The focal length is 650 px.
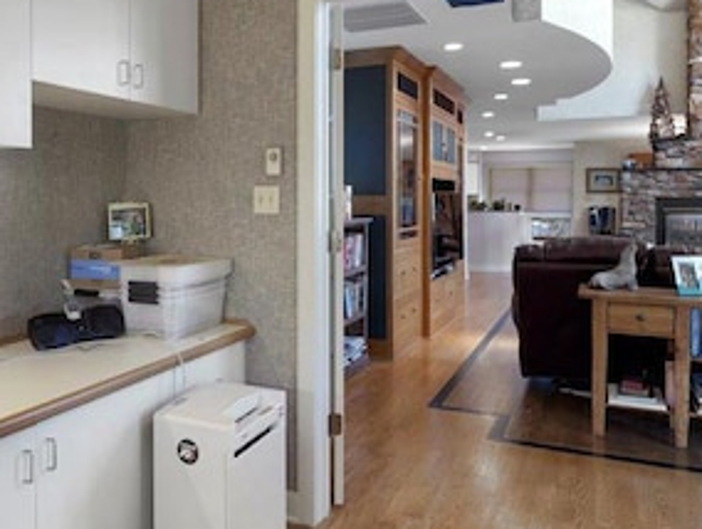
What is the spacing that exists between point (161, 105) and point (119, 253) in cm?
59

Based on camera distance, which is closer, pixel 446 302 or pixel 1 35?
pixel 1 35

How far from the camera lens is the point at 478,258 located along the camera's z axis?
12642mm

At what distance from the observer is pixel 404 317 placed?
5.71 meters

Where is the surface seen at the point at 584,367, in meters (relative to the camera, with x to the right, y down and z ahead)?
(1.39, 0.59, 4.27)

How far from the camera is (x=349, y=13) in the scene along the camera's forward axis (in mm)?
4178

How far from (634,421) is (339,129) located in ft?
8.32

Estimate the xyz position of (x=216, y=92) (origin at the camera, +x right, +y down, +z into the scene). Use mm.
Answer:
(-565, -715, 2573)

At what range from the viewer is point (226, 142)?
2.58 meters

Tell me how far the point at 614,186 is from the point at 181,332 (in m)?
11.4

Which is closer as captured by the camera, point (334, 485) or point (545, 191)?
point (334, 485)

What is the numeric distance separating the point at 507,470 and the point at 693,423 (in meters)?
1.43

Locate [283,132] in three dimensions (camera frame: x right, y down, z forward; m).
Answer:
(-0.28, -0.53, 2.50)

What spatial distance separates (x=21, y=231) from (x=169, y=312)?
1.99ft

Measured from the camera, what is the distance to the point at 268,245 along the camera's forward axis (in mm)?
2573

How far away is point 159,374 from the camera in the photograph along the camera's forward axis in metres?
2.06

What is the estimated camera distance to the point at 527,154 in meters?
14.8

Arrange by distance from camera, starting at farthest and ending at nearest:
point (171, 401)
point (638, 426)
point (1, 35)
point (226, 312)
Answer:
point (638, 426)
point (226, 312)
point (171, 401)
point (1, 35)

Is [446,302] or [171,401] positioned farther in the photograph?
[446,302]

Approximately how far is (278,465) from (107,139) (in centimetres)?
146

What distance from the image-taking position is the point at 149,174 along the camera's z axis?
2.69 m

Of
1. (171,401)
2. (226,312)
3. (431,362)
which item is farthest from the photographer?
(431,362)

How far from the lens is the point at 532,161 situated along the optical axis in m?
15.0
